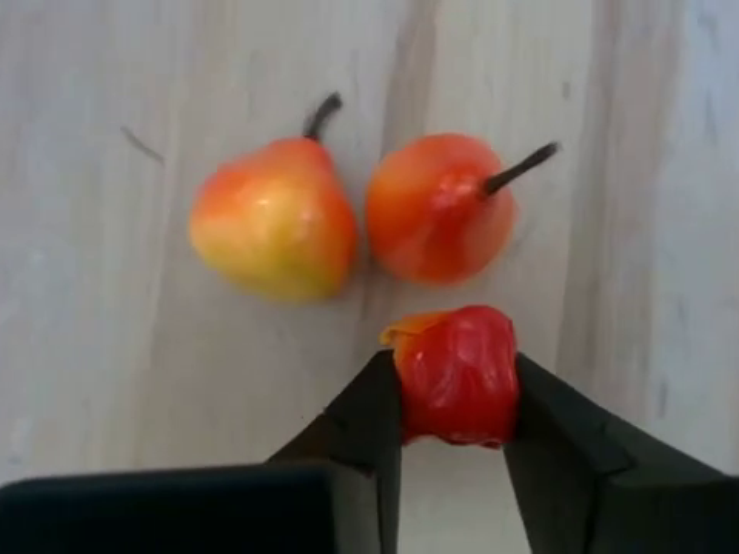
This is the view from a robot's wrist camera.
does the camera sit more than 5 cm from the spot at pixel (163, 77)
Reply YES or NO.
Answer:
YES
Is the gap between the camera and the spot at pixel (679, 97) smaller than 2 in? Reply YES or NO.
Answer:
NO
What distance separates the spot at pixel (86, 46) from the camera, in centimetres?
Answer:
In camera coordinates, the spot at pixel (86, 46) has a depth of 11.9 cm.
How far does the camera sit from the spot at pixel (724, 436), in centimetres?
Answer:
The spot at pixel (724, 436) sits 11.3 cm from the camera.
